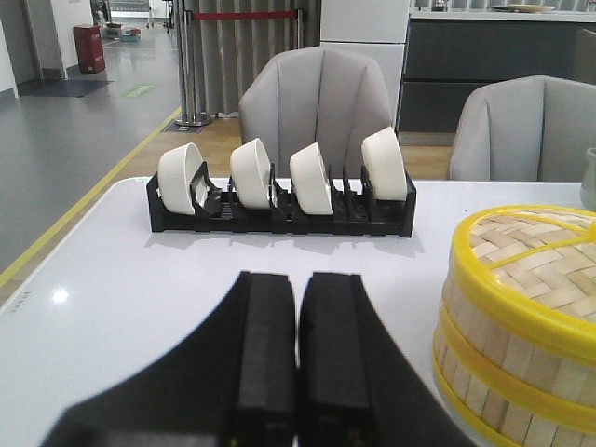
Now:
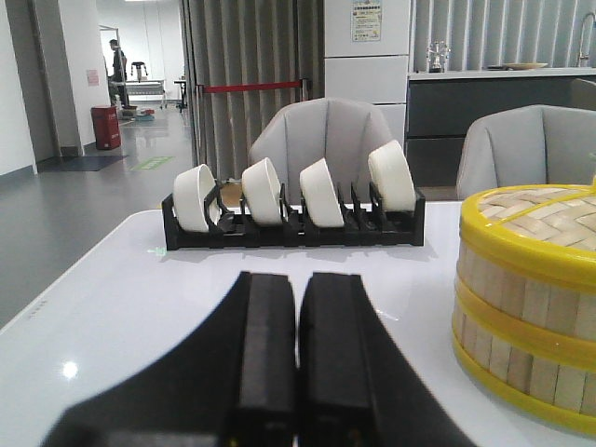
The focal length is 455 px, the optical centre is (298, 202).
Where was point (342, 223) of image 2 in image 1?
[331, 212]
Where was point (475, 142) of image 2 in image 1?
[473, 112]
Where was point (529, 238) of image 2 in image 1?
[518, 294]
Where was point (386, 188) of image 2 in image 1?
[378, 180]
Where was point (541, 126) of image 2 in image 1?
[541, 100]
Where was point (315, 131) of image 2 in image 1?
[308, 82]
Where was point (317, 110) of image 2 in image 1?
[311, 60]
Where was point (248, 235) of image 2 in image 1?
[235, 219]
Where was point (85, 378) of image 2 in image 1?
[70, 390]
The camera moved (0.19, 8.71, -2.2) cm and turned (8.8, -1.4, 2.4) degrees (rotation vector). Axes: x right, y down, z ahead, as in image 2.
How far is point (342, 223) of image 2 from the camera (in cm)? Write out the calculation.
Same point in image 1: (331, 212)
Lens distortion: small
Without the rotation = (331, 212) rotated by (-8.8, 1.4, -2.4) degrees = (345, 281)
Parallax in y = 281 − 223 = 58 px
Pixels from centre = 281 − 202 = 79 px
Depth = (focal length × move down − pixels from centre × move ahead) ÷ parallax = (455 × 8.71 − 79 × (-2.2)) ÷ 58 = (3963.05 − (-173.8)) ÷ 58 = 4136.85 ÷ 58 = 71.3 cm
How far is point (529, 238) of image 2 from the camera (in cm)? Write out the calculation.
Same point in image 1: (518, 294)
Lens distortion: small
Without the rotation = (518, 294) rotated by (-8.8, 1.4, -2.4) degrees = (547, 361)
Parallax in y = 361 − 238 = 123 px
Pixels from centre = 361 − 202 = 159 px
Depth = (focal length × move down − pixels from centre × move ahead) ÷ parallax = (455 × 8.71 − 159 × (-2.2)) ÷ 123 = (3963.05 − (-349.8)) ÷ 123 = 4312.85 ÷ 123 = 35.1 cm
